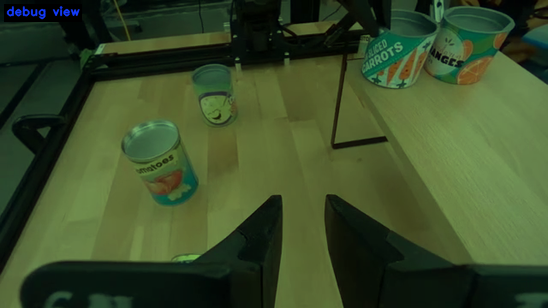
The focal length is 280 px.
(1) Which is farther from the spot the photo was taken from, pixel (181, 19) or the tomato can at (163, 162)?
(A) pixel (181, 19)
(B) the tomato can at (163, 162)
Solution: (A)
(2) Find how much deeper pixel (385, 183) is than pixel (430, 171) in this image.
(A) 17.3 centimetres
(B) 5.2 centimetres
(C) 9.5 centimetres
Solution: (A)
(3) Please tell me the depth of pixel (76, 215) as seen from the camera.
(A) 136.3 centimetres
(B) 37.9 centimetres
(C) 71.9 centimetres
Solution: (B)
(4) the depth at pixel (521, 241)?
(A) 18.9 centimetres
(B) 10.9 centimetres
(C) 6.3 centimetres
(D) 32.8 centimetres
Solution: (A)
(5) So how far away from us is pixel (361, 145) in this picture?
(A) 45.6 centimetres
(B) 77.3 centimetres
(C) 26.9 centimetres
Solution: (A)
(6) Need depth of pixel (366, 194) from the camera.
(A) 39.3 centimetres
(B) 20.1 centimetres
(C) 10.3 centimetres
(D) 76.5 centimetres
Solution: (A)
